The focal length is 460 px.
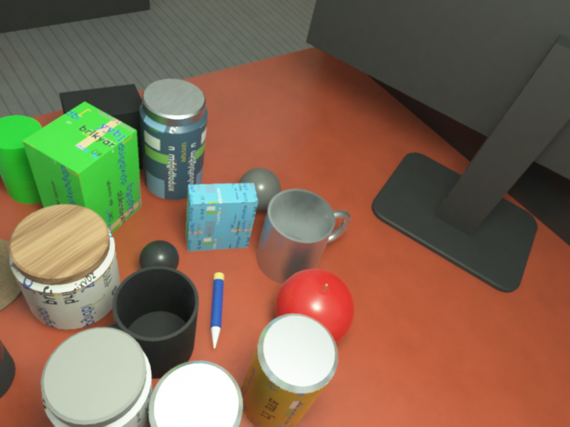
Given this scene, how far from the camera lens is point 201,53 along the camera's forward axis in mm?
2123

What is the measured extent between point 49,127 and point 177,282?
0.201 meters

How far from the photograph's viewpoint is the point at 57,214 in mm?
429

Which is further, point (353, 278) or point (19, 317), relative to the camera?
point (353, 278)

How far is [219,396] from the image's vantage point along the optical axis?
13.09 inches

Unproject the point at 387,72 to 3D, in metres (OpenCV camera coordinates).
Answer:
(0.130, -0.179, 0.589)

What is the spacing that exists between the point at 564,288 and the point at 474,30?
36.8 centimetres

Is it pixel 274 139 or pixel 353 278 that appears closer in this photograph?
pixel 353 278

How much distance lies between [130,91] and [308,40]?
24.4 centimetres

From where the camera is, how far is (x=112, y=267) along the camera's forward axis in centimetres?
44.2

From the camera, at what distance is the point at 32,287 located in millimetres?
400

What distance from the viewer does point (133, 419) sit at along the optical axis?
12.47 inches

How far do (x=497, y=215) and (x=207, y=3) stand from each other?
85.82 inches

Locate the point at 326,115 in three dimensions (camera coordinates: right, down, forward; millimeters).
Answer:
(69, -162, 765)

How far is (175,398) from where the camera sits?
0.326 m

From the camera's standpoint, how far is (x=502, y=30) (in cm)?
49.0

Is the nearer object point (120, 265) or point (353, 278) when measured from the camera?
point (120, 265)
